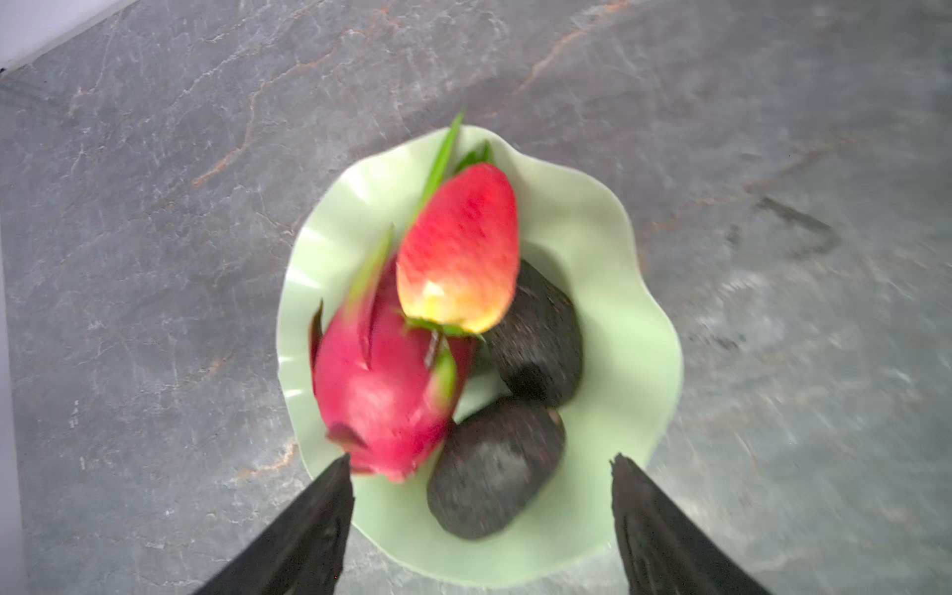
[request] Report the point-to-point distance between the avocado @ <500, 457> and the pale green fruit bowl @ <573, 219>. Give it in m. Number only.
[reply] 0.112
[request] what is distance of the glossy dragon fruit @ <388, 370> to the camera
Give it in m. Number only.
[reply] 0.159
[request] Compute the real length of the avocado @ <500, 457>. Give it in m. Number only.
[reply] 0.081
[request] What depth would a depth sensor at the camera report for the avocado @ <500, 457>, in m? Number only.
[reply] 0.150
